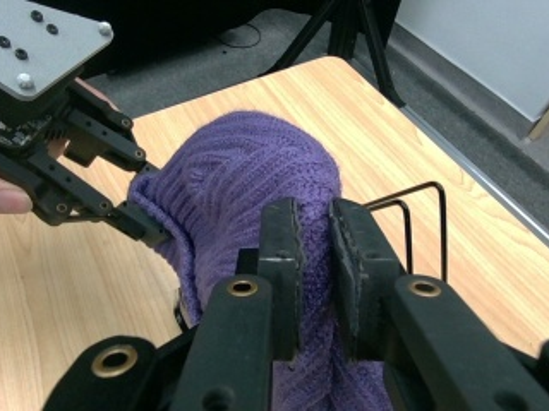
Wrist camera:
Input: I'm trying to figure out if pixel (55, 197) or pixel (357, 45) is closer to the camera. Which?
Output: pixel (55, 197)
Input: Work out whether pixel (155, 146) or pixel (518, 81) is the more distant one.
Output: pixel (518, 81)
Input: Work out whether pixel (414, 175) or pixel (508, 69) is the more distant one.
Output: pixel (508, 69)
Input: Measure how far pixel (55, 197) and pixel (518, 81) are from each other.
Output: around 1.44 m
